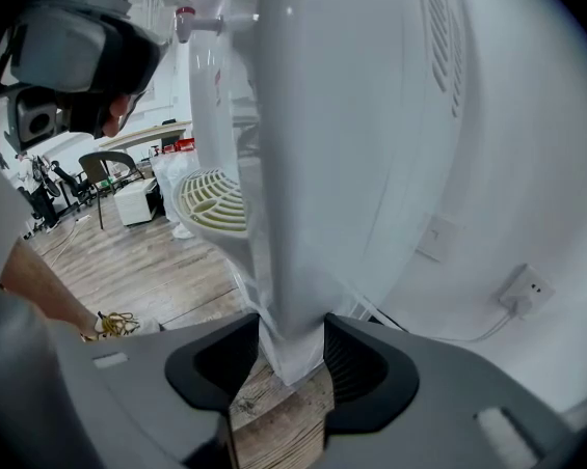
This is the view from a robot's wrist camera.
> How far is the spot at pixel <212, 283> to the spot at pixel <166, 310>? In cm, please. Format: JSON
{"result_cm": 20.0}
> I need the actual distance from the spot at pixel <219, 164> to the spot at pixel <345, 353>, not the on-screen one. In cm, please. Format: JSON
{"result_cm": 25.9}
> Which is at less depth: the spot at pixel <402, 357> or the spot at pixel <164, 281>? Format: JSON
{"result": "spot at pixel <402, 357>"}
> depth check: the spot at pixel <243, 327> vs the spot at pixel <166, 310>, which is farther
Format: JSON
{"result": "spot at pixel <166, 310>"}
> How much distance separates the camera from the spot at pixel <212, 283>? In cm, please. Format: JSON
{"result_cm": 55.6}
